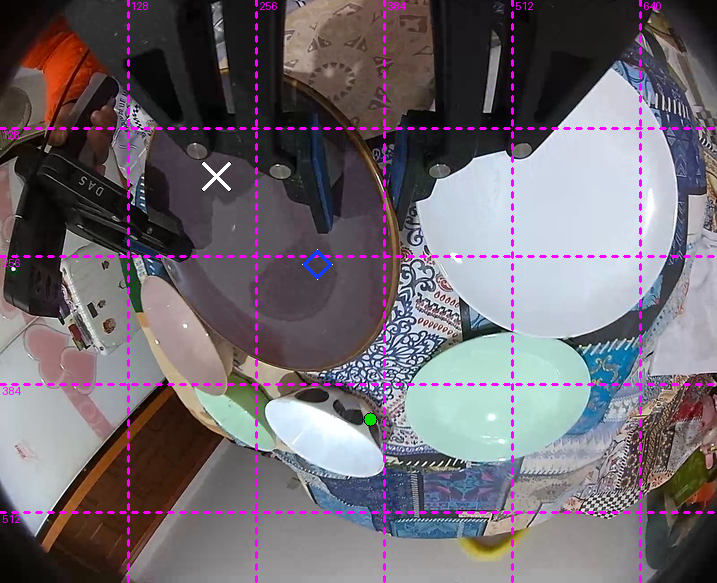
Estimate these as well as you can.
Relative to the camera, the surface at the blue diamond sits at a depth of one hundred forty-six millimetres.
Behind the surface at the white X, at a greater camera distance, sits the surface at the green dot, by one hundred nine millimetres.
